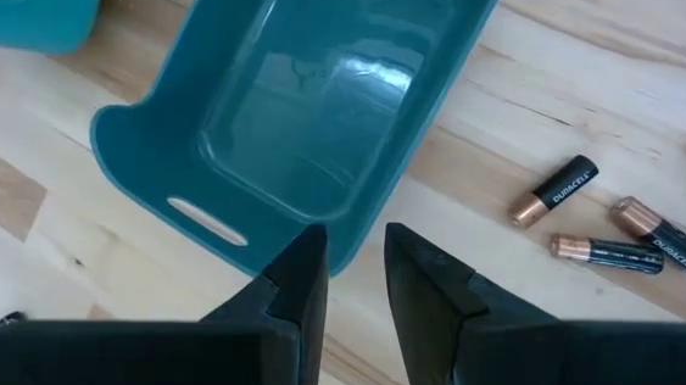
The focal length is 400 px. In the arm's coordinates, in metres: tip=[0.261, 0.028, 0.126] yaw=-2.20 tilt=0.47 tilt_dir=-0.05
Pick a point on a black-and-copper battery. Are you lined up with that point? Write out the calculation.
Black-and-copper battery: pixel (536, 202)
Spot straight below the gripper: (377, 223)
Error right in the picture ≈ 0.077 m
Error up in the picture ≈ 0.007 m
Picture right, in the arm's axes = (cos(yaw), sin(yaw)) = (cos(-2.20), sin(-2.20)) = (-0.589, -0.808)
Picture up, in the arm's axes = (-sin(yaw), cos(yaw)) = (0.808, -0.589)
Move = error right × picture right + error up × picture up = 0.077 × (-0.589, -0.808) + 0.007 × (0.808, -0.589) = (-0.040, -0.066) m
Goal = tip + move = (0.261, 0.028) + (-0.040, -0.066) = (0.221, -0.038) m
Length of the move = √((-0.040)² + (-0.066)²) = 0.077 m
Lined up (within 0.02 m)? 0.077 ≥ 0.02, so no
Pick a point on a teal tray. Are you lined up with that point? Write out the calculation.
Teal tray: pixel (266, 143)
Spot straight below the gripper: (377, 223)
Error right in the picture ≈ -0.077 m
Error up in the picture ≈ 0.043 m
Picture right, in the arm's axes = (cos(yaw), sin(yaw)) = (cos(-2.20), sin(-2.20)) = (-0.589, -0.808)
Picture up, in the arm's axes = (-sin(yaw), cos(yaw)) = (0.808, -0.589)
Move = error right × picture right + error up × picture up = -0.077 × (-0.589, -0.808) + 0.043 × (0.808, -0.589) = (0.080, 0.037) m
Goal = tip + move = (0.261, 0.028) + (0.080, 0.037) = (0.341, 0.065) m
Length of the move = √(0.080² + 0.037²) = 0.088 m
Lined up (within 0.02 m)? 0.088 ≥ 0.02, so no
